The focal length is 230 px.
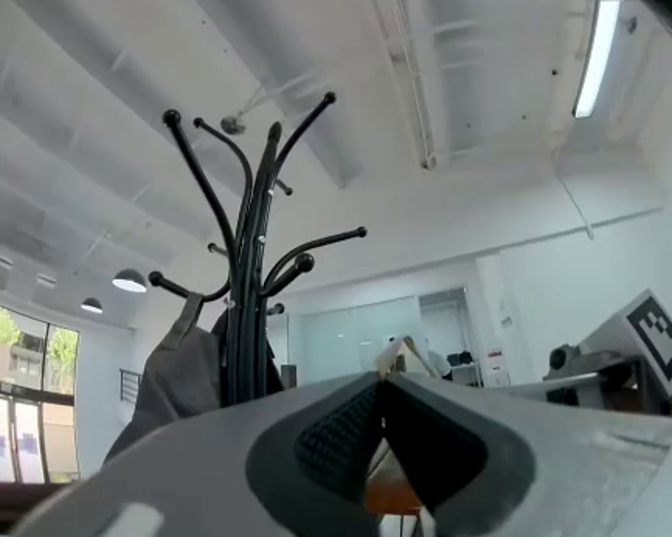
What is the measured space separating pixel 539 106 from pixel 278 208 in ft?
12.06

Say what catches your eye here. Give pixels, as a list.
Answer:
- strap (399, 356)

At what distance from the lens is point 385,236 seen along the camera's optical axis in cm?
255.4

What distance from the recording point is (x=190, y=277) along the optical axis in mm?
4073

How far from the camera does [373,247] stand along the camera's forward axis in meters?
2.58

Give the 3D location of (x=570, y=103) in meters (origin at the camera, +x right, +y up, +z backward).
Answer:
(2.188, 1.618, -1.239)

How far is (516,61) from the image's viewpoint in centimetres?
123.0

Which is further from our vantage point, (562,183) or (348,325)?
(348,325)

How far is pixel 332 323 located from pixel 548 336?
11.691 ft

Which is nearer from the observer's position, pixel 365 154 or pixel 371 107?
pixel 371 107

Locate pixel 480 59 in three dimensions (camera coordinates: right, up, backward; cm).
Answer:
(117.0, 182.7, -133.2)

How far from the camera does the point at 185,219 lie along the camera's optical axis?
3496 millimetres

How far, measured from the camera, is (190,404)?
21.9 cm

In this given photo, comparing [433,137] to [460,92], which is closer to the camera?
[460,92]

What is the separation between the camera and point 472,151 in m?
2.34

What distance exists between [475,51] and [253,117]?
219.2 cm

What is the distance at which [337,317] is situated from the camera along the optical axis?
4500mm

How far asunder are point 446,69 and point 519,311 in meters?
2.33
